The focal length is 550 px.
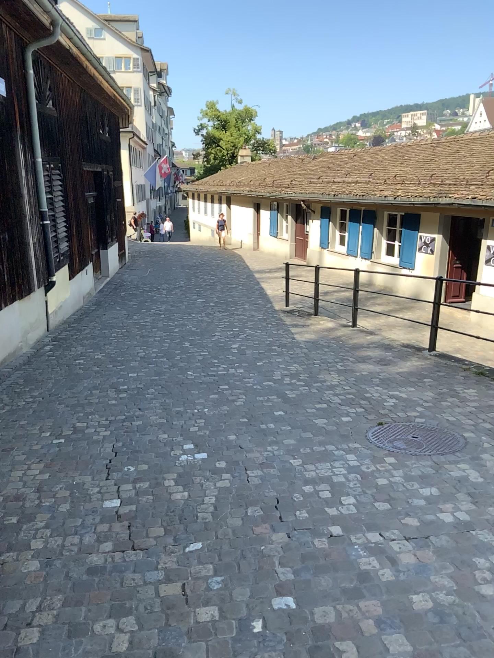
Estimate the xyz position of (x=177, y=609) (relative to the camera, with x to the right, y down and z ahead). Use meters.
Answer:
(-0.30, 1.20, 2.33)

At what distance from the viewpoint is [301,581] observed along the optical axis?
97.6 inches

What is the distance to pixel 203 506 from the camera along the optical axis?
3.21 m

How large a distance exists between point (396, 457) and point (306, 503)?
937 mm

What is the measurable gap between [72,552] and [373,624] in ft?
4.92

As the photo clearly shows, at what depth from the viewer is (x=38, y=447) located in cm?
419

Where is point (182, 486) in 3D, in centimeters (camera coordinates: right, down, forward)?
(-41, 101, 348)

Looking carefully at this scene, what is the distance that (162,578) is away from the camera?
255 centimetres

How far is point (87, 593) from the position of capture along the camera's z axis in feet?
8.03

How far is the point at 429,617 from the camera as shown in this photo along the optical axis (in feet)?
7.31

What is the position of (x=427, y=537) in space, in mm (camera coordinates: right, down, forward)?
(911, 1070, 2795)

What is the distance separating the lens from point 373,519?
9.84 ft

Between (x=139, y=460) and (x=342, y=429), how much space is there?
161cm

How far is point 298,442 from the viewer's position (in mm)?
4145

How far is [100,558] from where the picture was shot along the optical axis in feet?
8.91
